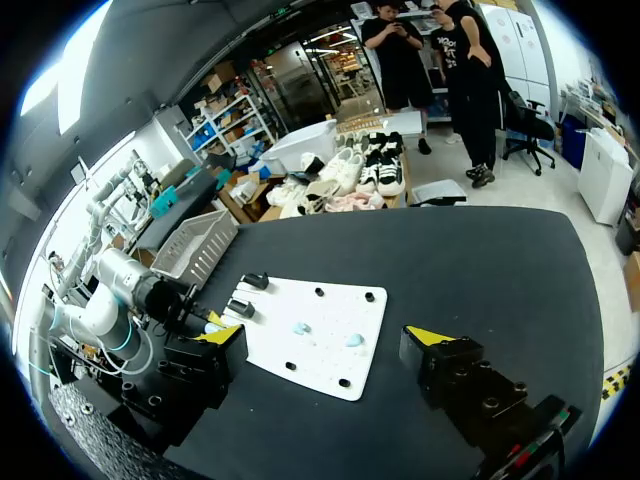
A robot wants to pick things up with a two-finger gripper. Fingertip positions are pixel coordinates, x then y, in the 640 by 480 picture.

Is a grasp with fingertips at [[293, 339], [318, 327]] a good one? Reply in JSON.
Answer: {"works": true}

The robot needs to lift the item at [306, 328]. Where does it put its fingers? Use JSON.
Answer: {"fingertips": [[290, 332], [320, 331]]}

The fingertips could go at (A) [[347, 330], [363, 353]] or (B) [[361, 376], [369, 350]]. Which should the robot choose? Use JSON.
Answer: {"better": "A", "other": "misses"}

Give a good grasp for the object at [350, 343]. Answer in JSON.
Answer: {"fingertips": [[346, 325], [367, 356]]}

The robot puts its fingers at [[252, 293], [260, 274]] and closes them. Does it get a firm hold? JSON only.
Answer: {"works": true}

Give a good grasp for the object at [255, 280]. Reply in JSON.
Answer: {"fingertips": [[250, 298], [268, 270]]}

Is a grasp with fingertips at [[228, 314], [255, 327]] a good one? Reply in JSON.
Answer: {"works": false, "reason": "slips"}

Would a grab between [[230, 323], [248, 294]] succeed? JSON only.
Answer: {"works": true}

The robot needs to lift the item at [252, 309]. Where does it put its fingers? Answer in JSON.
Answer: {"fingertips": [[240, 324], [246, 298]]}

